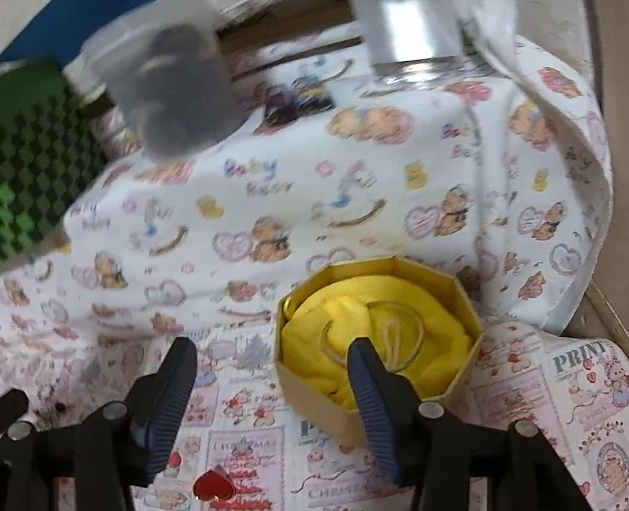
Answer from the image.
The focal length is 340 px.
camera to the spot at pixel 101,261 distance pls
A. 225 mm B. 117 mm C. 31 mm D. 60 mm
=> A
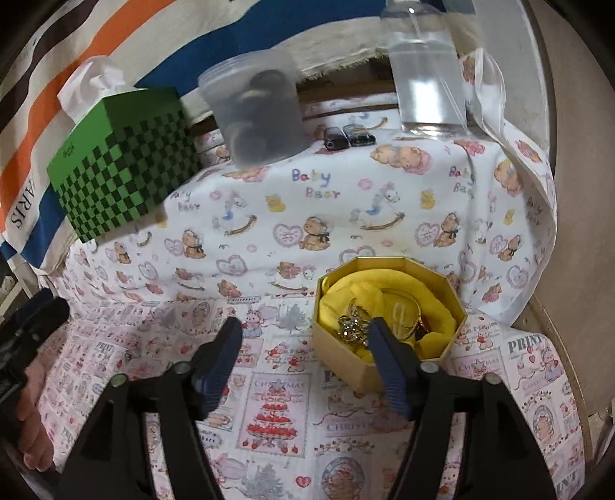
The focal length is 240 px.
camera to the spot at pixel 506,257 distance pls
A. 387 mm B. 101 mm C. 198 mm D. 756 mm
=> C
